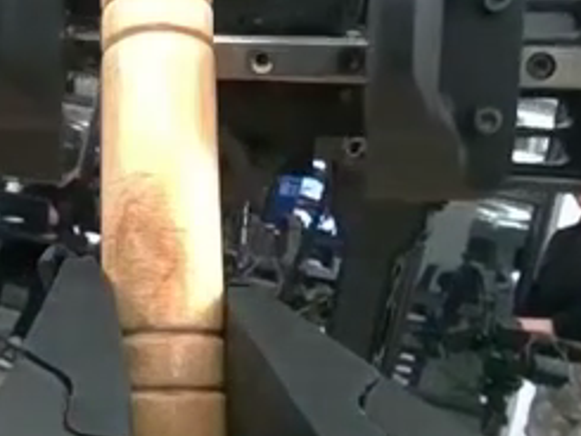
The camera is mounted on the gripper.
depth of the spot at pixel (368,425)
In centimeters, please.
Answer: 7.0 centimeters
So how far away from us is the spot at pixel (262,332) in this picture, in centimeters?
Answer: 8.9 centimeters
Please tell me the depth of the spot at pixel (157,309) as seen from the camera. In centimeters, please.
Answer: 9.3 centimeters
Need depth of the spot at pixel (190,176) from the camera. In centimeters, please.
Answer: 9.8 centimeters
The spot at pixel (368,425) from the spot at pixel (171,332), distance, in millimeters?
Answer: 32 millimeters
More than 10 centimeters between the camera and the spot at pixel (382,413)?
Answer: no
